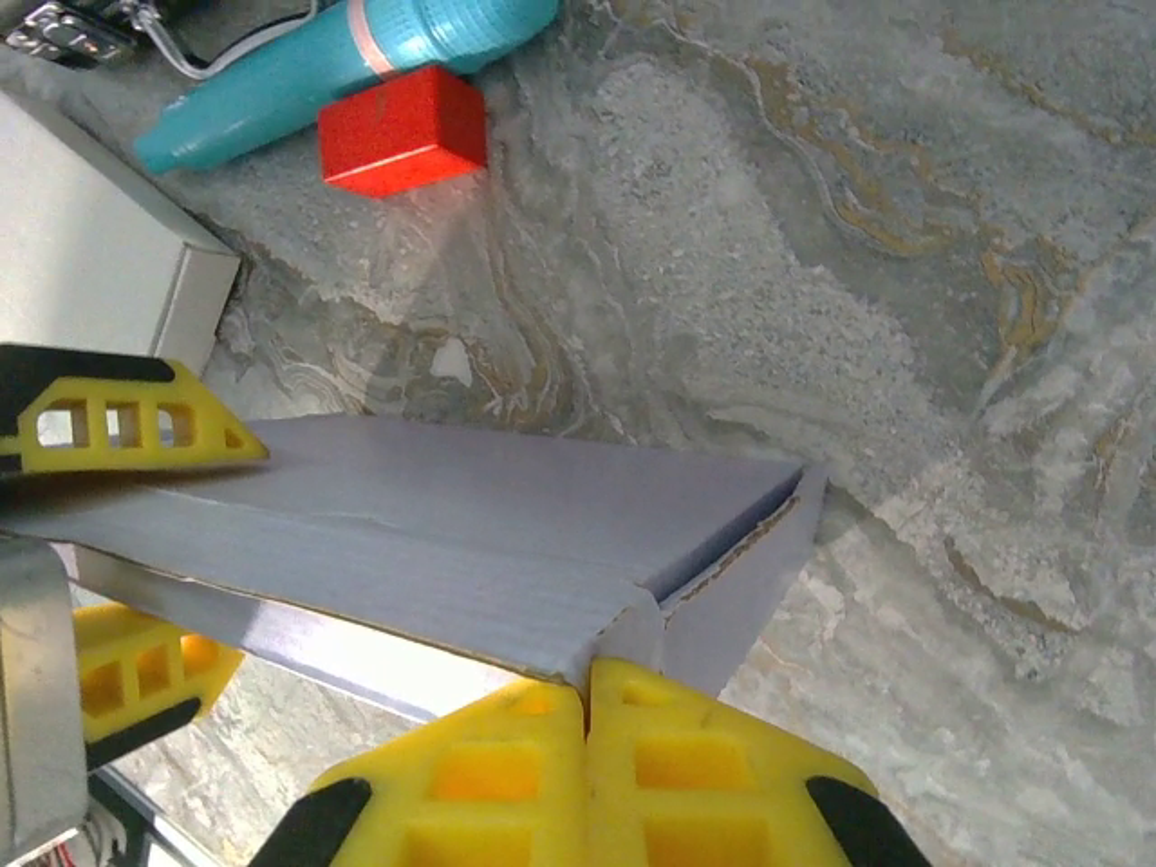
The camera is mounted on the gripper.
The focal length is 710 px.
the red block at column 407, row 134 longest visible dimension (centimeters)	6.8
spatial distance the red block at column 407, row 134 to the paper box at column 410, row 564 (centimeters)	19.8
